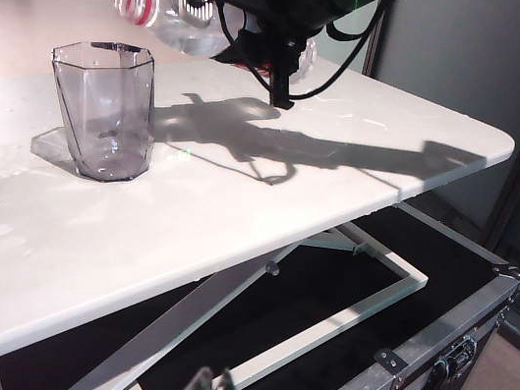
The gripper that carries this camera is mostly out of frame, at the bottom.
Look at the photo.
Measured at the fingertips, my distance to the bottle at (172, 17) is 0.36 m.
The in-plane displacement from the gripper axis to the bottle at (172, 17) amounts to 0.07 m to the left and 0.04 m up.
